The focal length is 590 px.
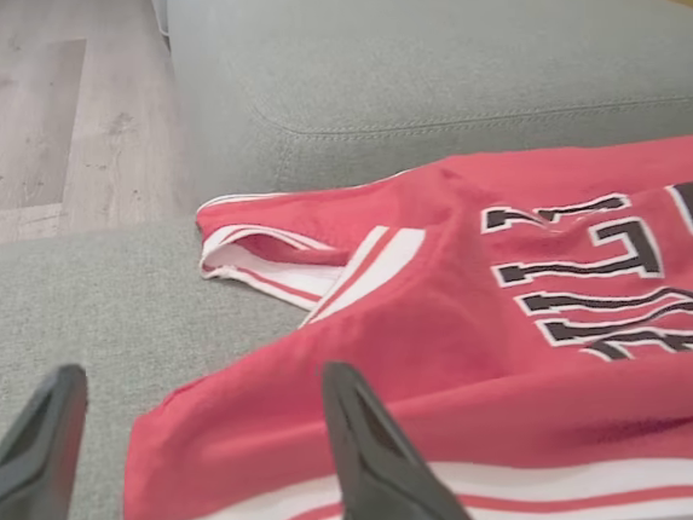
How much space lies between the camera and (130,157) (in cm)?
119.4

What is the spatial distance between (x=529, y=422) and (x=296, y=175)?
14.67 inches

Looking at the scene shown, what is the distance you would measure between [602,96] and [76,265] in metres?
0.46

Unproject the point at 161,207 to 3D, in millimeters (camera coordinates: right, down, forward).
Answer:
(-323, -96, 1026)

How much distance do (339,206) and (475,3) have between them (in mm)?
468

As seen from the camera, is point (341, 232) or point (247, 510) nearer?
point (247, 510)

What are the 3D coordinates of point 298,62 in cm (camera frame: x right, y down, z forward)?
(-4.7, -18.5, 58.5)

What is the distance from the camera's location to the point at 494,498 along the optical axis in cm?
15.8

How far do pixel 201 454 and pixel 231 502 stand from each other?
1.4 centimetres

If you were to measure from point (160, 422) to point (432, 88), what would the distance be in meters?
0.45

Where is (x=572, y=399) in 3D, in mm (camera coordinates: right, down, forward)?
(56, 36, 162)

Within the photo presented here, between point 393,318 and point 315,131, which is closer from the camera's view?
point 393,318

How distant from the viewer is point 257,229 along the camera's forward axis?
0.26 metres

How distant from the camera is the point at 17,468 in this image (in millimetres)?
69

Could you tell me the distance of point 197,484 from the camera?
138mm

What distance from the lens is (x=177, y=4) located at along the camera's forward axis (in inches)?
43.05

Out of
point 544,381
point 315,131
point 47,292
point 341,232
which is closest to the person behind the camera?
point 544,381

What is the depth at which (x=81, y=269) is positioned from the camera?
25.8 centimetres

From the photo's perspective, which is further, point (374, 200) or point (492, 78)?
point (492, 78)

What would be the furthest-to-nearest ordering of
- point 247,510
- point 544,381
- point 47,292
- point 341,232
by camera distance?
point 341,232 > point 47,292 > point 544,381 > point 247,510

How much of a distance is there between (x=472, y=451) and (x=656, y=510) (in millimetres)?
43

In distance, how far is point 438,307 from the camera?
18.3cm

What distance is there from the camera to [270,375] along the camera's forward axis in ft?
0.50
